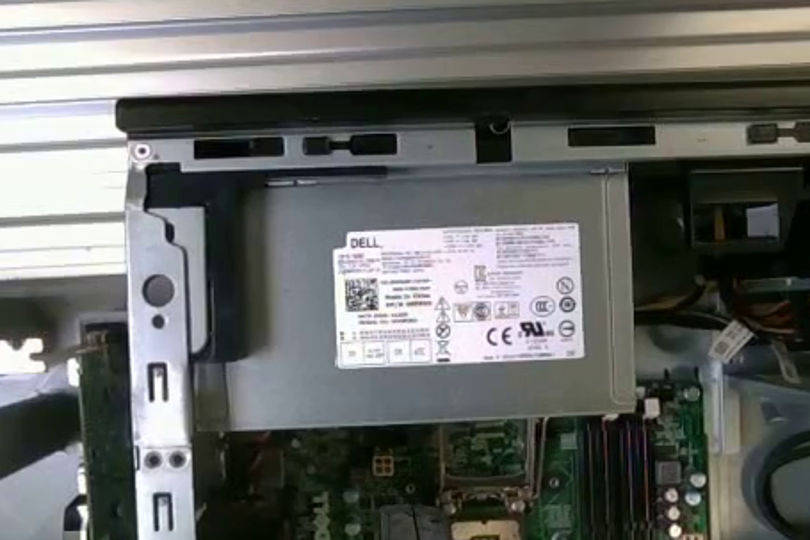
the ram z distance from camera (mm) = 308
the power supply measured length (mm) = 123
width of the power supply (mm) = 77
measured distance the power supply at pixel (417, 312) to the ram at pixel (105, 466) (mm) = 171
